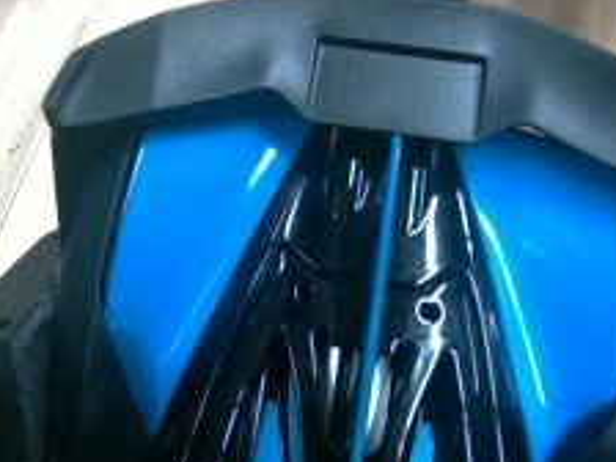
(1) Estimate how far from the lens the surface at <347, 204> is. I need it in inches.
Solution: Somewhere near 2.4 inches.
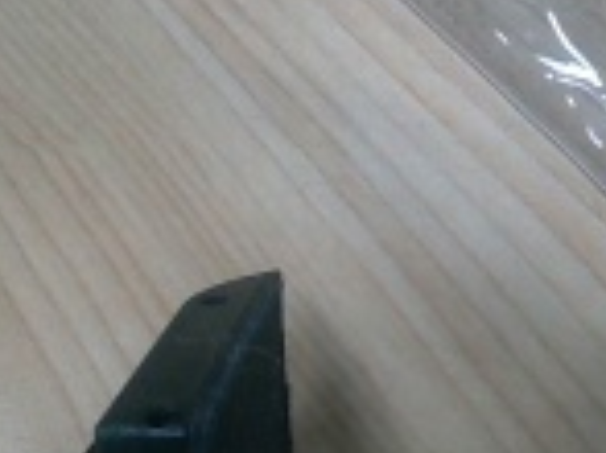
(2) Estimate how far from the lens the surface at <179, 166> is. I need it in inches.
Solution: Somewhere near 5.3 inches.
